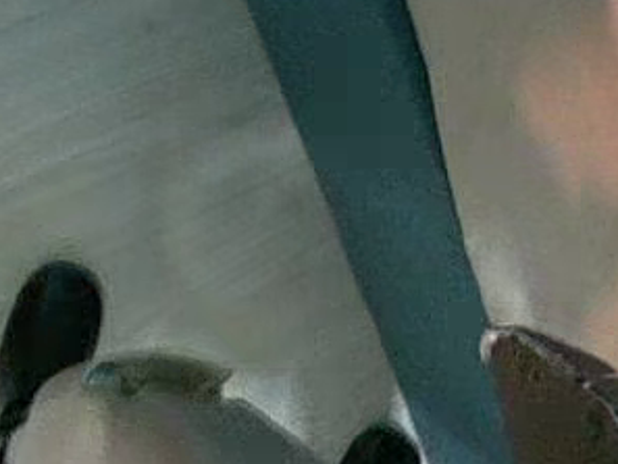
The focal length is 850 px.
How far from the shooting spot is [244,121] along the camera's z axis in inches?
25.92

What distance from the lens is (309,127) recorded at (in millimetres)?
662

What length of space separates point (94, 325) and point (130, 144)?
138mm

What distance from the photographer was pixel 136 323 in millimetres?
628

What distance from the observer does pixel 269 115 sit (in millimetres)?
666

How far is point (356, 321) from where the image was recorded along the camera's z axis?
2.295ft

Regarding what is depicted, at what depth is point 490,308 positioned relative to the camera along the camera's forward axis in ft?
1.662

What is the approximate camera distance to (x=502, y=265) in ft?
1.537

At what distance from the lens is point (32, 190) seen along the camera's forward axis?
60.0 centimetres

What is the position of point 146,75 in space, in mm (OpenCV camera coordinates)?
(-123, -117, 629)

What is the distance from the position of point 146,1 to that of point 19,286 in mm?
233

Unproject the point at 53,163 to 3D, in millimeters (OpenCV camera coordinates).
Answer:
(-189, -51, 605)

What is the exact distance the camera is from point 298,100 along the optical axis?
657mm

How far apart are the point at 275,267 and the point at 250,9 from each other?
200mm

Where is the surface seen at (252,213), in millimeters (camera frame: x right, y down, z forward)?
(-45, -14, 661)
